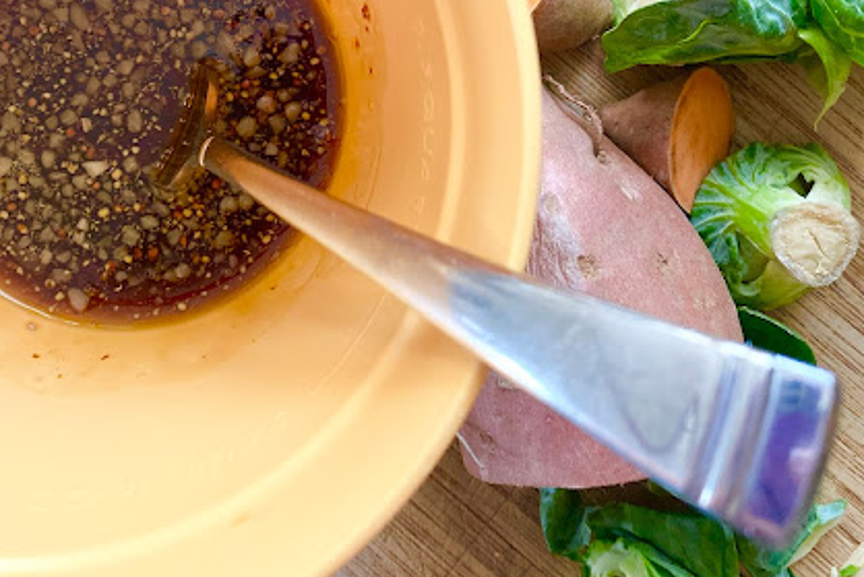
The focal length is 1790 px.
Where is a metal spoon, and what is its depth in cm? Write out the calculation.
Location: (577, 350)
Endpoints: (174, 139), (813, 480)
Apparent size = √((813 - 174)² + (480 - 139)²) = 724 px
Actual size ≈ 10.9 cm
Depth = focal length · actual size / apparent size = 1790 · 10.9 / 724 = 26.9 cm
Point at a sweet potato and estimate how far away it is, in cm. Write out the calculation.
Location: (594, 261)
Endpoints: (536, 484), (635, 166)
Apparent size = √((635 - 536)² + (484 - 166)²) = 333 px
Actual size ≈ 6.9 cm
Depth = focal length · actual size / apparent size = 1790 · 6.9 / 333 = 37.1 cm
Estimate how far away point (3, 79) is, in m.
0.388
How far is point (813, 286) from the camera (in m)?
0.390
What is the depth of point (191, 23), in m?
0.387
